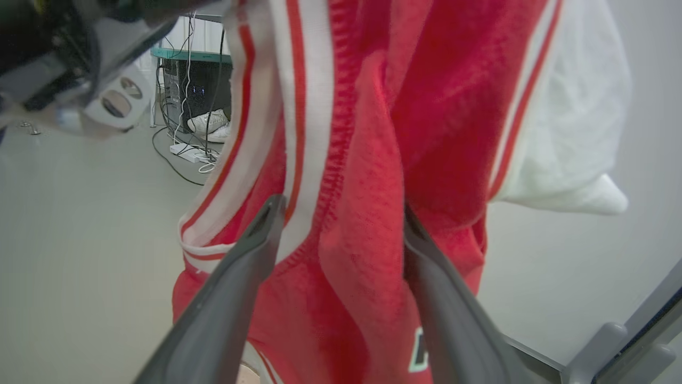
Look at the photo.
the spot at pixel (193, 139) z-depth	158.1 cm.
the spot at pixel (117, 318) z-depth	59.2 cm.
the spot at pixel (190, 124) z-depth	155.6 cm.
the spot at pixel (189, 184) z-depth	116.2 cm.
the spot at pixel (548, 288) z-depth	54.6 cm.
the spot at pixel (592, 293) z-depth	50.2 cm.
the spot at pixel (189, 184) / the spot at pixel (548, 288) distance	130.1 cm.
